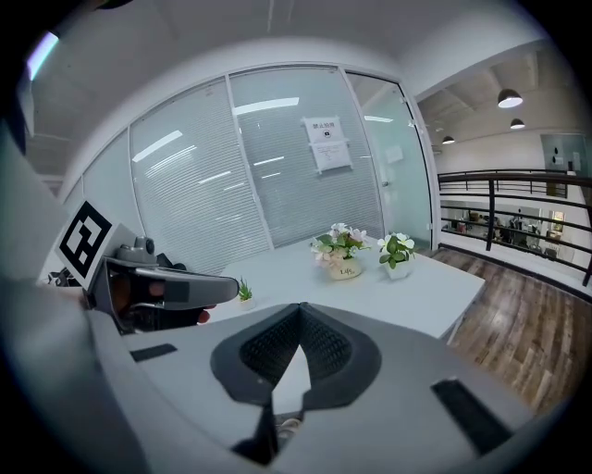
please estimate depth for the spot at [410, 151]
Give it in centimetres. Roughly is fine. 124cm, roughly.
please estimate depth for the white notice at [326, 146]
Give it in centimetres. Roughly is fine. 101cm, roughly.
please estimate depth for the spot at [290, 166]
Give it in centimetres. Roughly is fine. 101cm, roughly.
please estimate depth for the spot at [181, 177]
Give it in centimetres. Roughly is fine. 86cm, roughly.
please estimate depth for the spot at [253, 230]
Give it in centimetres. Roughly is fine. 105cm, roughly.
